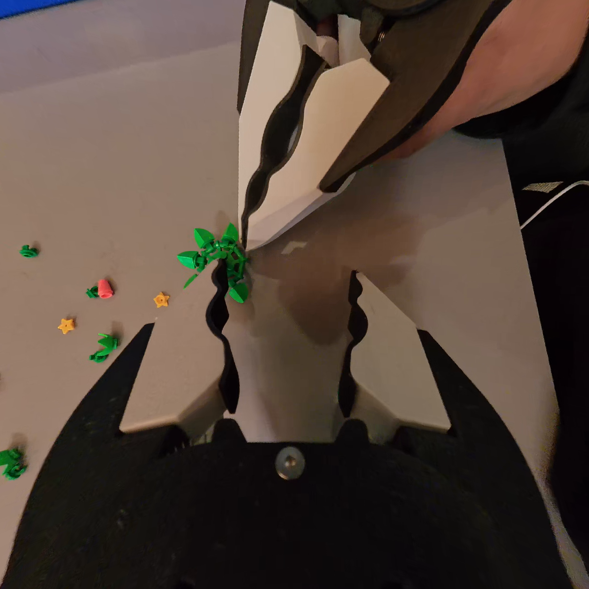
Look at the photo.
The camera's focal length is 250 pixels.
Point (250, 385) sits 6.2 inches from the camera.
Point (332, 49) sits 4.2 inches from the camera.
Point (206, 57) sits 7.2 inches from the camera.
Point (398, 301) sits 6.3 inches from the camera.
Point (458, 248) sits 6.4 inches from the camera.
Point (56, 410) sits 6.4 inches from the camera.
